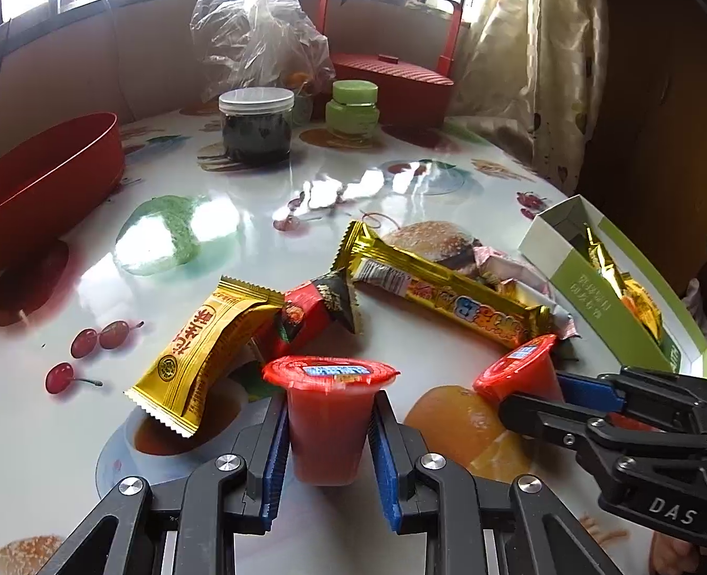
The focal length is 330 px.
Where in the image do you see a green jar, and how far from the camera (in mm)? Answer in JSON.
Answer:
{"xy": [354, 109], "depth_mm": 319}

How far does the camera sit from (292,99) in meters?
0.259

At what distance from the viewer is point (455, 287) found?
0.169 m

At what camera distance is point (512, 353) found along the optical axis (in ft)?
0.500

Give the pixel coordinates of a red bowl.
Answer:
(38,201)

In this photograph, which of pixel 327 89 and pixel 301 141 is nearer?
pixel 301 141

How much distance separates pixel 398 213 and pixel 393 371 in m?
0.166

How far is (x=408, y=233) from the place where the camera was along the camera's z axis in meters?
0.233

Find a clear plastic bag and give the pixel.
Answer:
[255,32]

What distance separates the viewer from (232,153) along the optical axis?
0.898 ft

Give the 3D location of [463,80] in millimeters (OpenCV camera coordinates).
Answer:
(277, -508, 645)

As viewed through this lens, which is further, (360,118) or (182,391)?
(360,118)

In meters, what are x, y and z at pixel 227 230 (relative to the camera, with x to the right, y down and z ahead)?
(-0.084, -0.040, 0.206)

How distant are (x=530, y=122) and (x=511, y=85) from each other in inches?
5.51

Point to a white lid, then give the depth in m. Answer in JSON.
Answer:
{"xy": [256, 100], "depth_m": 0.244}

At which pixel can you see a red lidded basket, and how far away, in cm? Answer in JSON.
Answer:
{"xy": [392, 80], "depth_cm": 36.2}

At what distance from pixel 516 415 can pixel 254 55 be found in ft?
1.296

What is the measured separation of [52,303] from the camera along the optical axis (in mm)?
141

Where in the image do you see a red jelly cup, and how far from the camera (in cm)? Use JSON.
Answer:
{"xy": [327, 418], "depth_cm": 9.6}

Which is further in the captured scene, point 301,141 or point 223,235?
point 301,141

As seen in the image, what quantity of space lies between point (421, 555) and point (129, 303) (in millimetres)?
197

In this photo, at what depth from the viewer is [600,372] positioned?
17.9 centimetres

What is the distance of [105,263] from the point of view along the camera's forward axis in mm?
169
